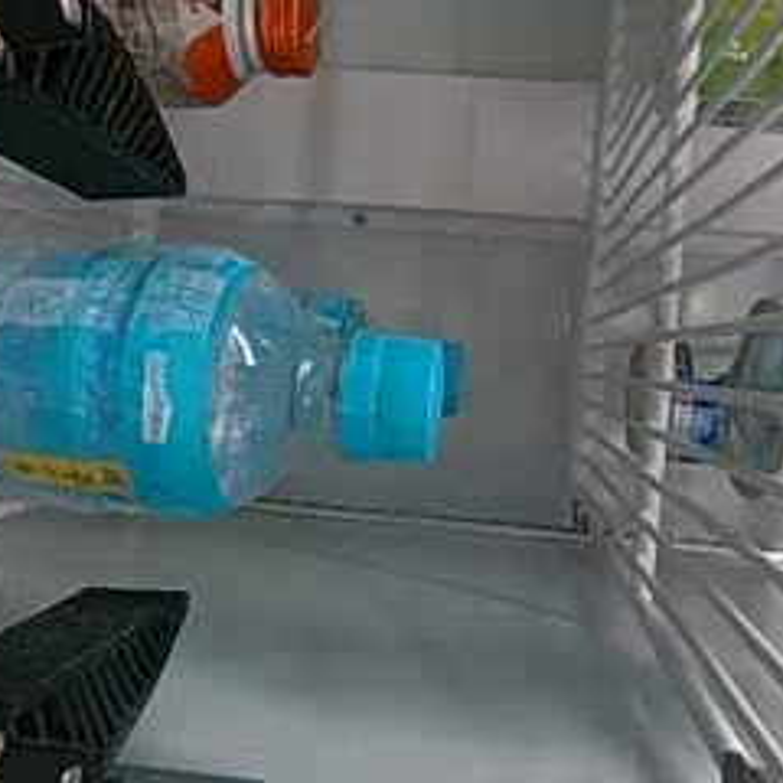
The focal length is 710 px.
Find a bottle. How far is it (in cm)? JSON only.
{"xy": [109, 380], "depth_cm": 14.4}
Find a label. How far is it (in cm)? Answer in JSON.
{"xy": [57, 471], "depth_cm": 15.3}
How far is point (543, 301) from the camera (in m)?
0.443
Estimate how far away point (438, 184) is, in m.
0.440
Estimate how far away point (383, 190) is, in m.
0.443
